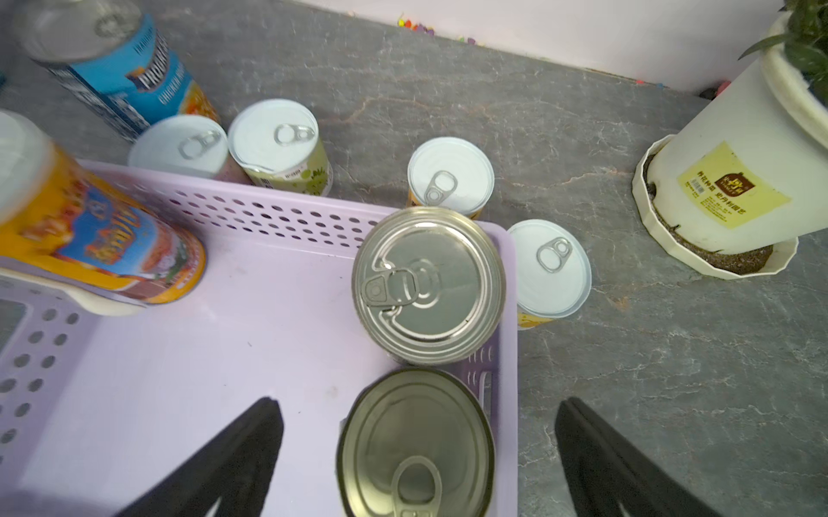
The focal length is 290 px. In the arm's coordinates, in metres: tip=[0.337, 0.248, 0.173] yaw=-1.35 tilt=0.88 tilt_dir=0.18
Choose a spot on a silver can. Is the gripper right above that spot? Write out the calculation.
Silver can: at (415, 448)
Spot straight below the gripper: (411, 407)
Gap right in the image ≈ 0.002 m
Gap up in the image ≈ -0.016 m
Image right, in the arm's axes = (cos(yaw), sin(yaw)) = (cos(-1.35), sin(-1.35)) = (0.219, -0.976)
Image up, in the arm's axes = (-sin(yaw), cos(yaw)) = (0.976, 0.219)
Move = gap right * image right + gap up * image up = 0.002 * (0.219, -0.976) + (-0.016) * (0.976, 0.219) = (-0.015, -0.005) m
New position = tip + move = (0.337, 0.248) + (-0.015, -0.005) = (0.322, 0.243) m
Distance to move = sqrt((-0.015)^2 + (-0.005)^2) = 0.016 m
Lined up (within 0.02 m)? 0.016 < 0.02, so yes
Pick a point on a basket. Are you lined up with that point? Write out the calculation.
Basket: at (202, 358)
Spot straight below the gripper: (411, 407)
Gap right in the image ≈ -0.167 m
Gap up in the image ≈ 0.027 m
Image right, in the arm's axes = (cos(yaw), sin(yaw)) = (cos(-1.35), sin(-1.35)) = (0.219, -0.976)
Image up, in the arm's axes = (-sin(yaw), cos(yaw)) = (0.976, 0.219)
Move = gap right * image right + gap up * image up = -0.167 * (0.219, -0.976) + 0.027 * (0.976, 0.219) = (-0.010, 0.169) m
New position = tip + move = (0.337, 0.248) + (-0.010, 0.169) = (0.327, 0.417) m
Distance to move = sqrt((-0.010)^2 + 0.169^2) = 0.169 m
Lined up (within 0.02 m)? 0.169 >= 0.02, so no
